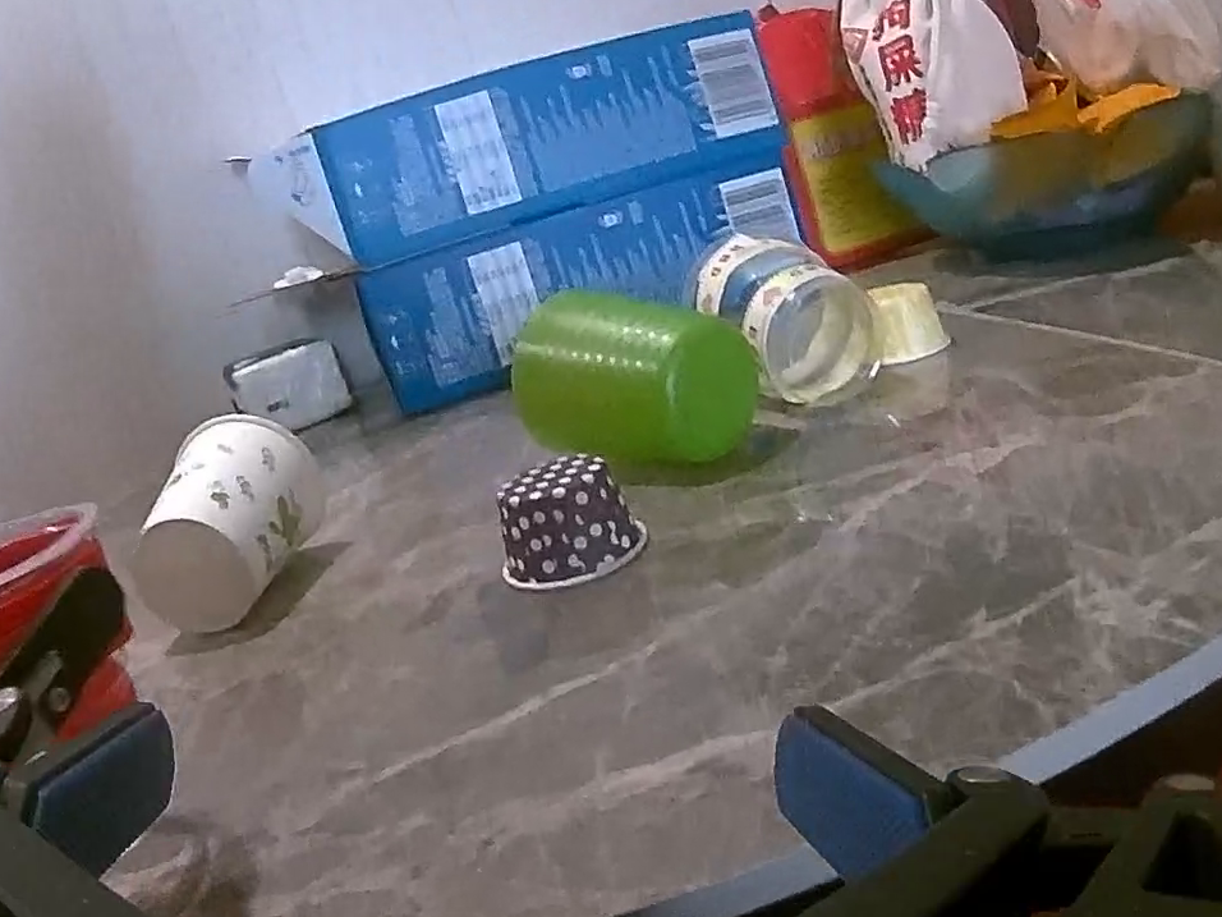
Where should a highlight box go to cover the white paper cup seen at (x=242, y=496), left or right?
left
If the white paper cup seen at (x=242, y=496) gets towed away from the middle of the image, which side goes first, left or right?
left
